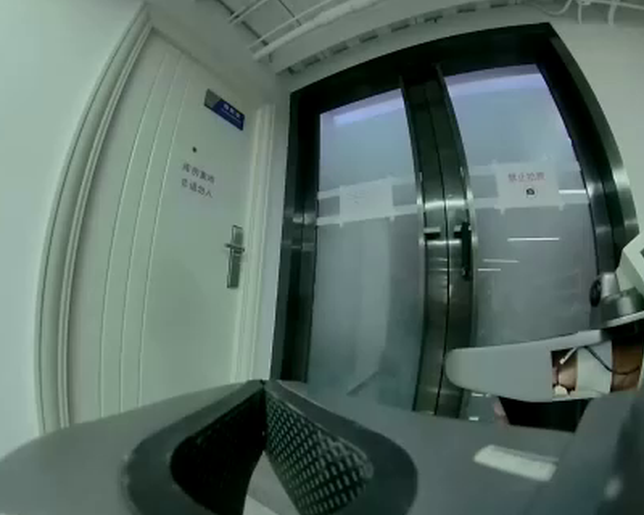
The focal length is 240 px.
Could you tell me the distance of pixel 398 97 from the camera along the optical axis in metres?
1.445

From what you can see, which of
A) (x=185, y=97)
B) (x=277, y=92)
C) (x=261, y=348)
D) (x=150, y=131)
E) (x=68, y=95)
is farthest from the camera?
(x=277, y=92)

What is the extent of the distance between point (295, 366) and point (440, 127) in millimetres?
1611

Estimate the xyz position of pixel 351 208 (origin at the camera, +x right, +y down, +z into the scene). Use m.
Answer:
(0.182, -0.294, 1.475)

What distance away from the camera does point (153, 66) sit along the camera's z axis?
74.9cm

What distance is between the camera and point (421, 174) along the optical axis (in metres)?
1.267

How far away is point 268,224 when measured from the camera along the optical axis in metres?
1.377

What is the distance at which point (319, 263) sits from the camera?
59.36 inches

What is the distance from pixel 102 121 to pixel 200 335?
95.9 centimetres

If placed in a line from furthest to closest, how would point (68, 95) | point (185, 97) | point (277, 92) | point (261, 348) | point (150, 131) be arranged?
1. point (277, 92)
2. point (261, 348)
3. point (185, 97)
4. point (150, 131)
5. point (68, 95)

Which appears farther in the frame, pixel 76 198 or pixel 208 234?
pixel 208 234

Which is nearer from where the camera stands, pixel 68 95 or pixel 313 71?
pixel 68 95

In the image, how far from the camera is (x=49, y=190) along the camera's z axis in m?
0.414

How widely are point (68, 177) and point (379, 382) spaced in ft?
5.184

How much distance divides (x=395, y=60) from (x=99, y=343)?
2215 millimetres

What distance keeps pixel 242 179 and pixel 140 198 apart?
60.4 centimetres

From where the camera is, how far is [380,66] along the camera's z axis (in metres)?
1.438

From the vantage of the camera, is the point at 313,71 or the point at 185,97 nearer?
the point at 185,97

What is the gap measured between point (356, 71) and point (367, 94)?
0.630 feet

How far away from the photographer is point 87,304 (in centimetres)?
54.1

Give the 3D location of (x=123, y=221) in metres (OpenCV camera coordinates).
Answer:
(-0.693, -0.139, 0.672)

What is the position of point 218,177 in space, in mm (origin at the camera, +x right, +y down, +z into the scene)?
(-500, -405, 1096)

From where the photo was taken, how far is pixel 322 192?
1589 mm
